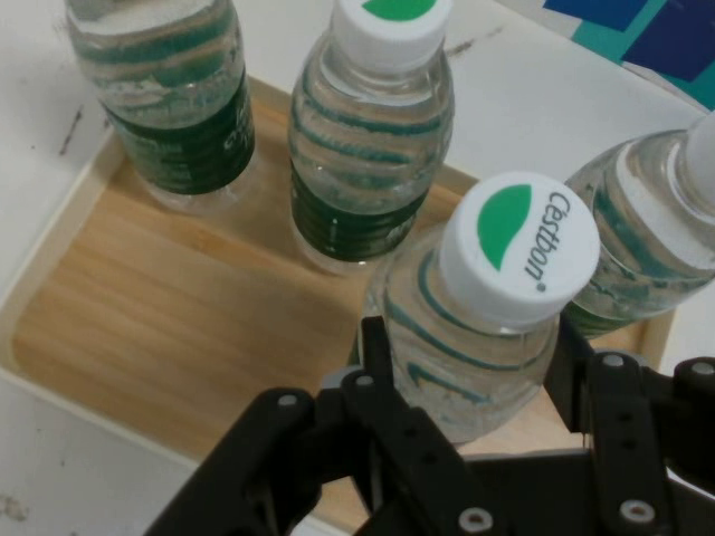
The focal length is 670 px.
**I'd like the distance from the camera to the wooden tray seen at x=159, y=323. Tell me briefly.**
Measured from the camera, the wooden tray seen at x=159, y=323 is 336 mm away.

